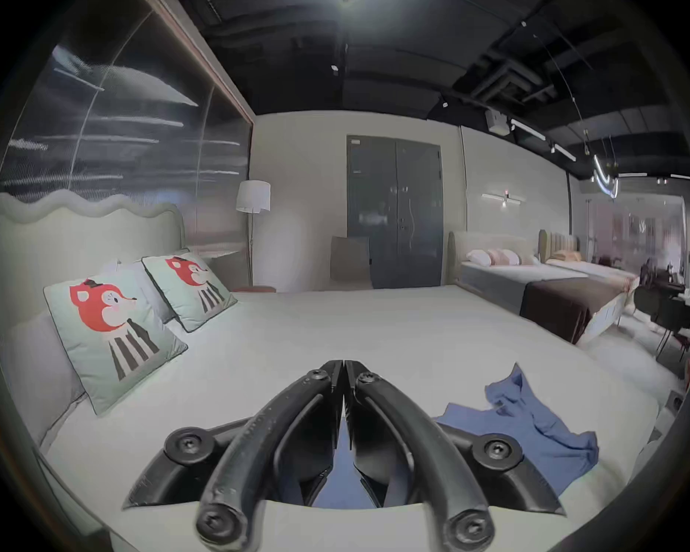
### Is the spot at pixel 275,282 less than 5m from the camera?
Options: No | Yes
Yes

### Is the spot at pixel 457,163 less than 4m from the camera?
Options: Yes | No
Yes

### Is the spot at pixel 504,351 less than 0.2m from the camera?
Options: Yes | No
No

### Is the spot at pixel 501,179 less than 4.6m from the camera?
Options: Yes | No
Yes

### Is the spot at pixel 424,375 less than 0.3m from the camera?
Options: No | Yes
No

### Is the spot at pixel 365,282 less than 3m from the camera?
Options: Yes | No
Yes

